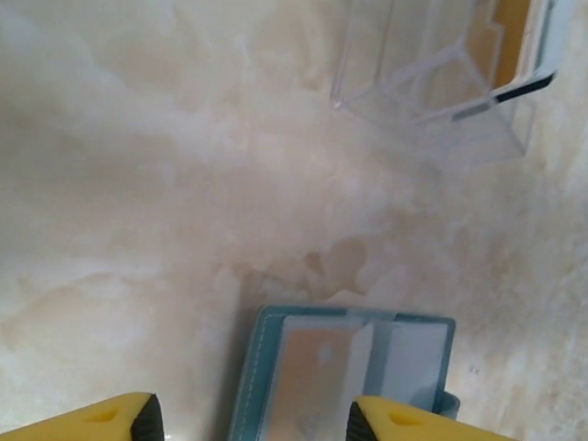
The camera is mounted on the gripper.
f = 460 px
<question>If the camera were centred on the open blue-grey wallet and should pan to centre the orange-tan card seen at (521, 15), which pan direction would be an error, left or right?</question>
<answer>left</answer>
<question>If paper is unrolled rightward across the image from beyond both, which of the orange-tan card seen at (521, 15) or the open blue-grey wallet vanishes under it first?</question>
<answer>the open blue-grey wallet</answer>
